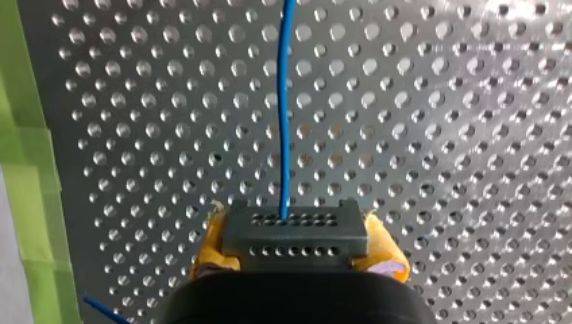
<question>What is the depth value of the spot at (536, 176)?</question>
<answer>25.9 cm.</answer>
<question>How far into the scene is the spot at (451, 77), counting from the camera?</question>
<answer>24.2 cm.</answer>
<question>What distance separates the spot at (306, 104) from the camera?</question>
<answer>25.5 cm.</answer>
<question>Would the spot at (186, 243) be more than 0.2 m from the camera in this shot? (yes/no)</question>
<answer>Yes.</answer>
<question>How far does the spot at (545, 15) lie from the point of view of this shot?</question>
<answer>22.6 cm.</answer>
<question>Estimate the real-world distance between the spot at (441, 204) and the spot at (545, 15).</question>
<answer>12.5 cm.</answer>
